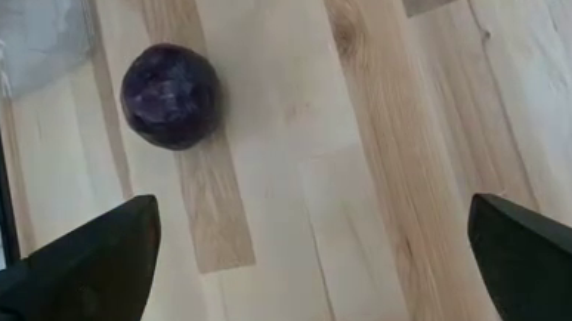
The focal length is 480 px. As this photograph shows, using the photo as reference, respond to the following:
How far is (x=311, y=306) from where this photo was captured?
29.3 cm

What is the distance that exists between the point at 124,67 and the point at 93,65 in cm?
3.4

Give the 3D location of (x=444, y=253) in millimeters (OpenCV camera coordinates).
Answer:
(83, 49, 259)

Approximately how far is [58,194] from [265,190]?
0.19 metres

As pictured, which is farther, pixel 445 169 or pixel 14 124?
pixel 14 124

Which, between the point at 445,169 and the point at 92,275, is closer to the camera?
the point at 92,275

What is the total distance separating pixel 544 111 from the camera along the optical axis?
9.34 inches

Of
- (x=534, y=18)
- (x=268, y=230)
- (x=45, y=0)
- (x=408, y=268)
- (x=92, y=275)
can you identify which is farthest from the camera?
(x=45, y=0)

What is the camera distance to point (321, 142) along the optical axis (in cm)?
28.8

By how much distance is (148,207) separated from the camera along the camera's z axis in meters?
0.10

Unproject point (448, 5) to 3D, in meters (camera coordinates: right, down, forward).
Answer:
(0.086, -0.083, 0.255)

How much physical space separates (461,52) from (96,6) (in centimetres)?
27.3

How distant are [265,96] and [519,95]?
5.66 inches

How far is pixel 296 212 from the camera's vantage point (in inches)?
11.65

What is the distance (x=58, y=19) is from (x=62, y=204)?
5.96 inches

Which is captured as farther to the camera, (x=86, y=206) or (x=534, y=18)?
(x=86, y=206)

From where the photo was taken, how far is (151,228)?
10.0 centimetres

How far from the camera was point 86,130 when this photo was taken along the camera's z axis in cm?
37.3

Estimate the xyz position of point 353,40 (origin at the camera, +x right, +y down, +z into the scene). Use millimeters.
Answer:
(39, -70, 278)

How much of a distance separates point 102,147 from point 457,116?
0.26 m

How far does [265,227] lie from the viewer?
0.30 metres

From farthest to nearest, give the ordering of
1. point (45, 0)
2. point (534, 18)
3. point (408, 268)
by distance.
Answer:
point (45, 0), point (408, 268), point (534, 18)

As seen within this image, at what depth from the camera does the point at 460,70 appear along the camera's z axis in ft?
0.83
